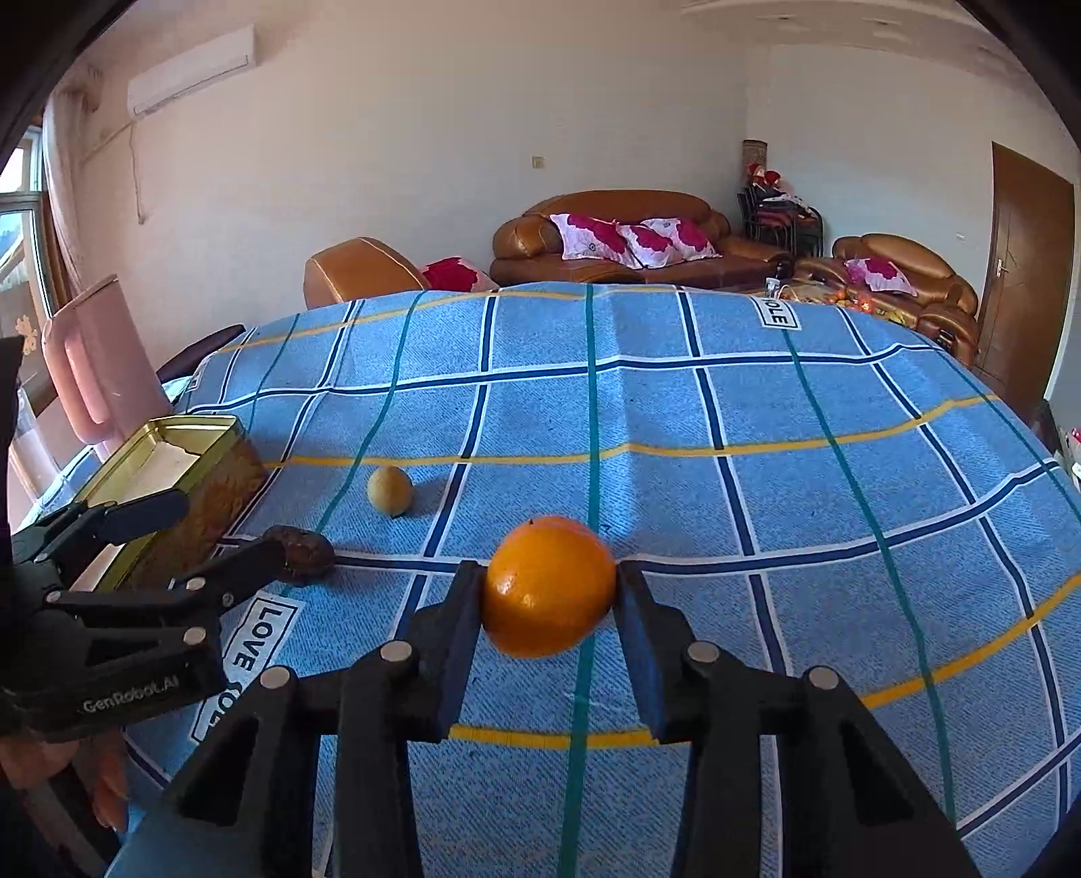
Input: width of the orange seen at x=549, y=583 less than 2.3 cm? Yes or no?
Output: no
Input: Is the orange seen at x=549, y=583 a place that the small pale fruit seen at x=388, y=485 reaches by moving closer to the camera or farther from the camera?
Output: closer
